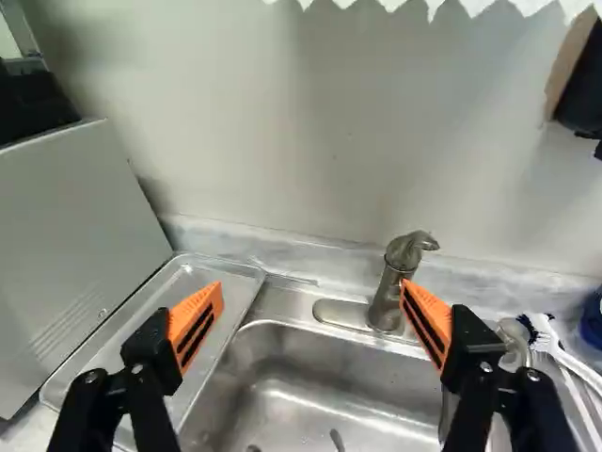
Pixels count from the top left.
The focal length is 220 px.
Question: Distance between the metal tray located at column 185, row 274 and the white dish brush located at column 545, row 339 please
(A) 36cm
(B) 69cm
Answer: B

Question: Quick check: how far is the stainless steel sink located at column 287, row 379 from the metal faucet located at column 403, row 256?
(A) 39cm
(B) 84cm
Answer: A

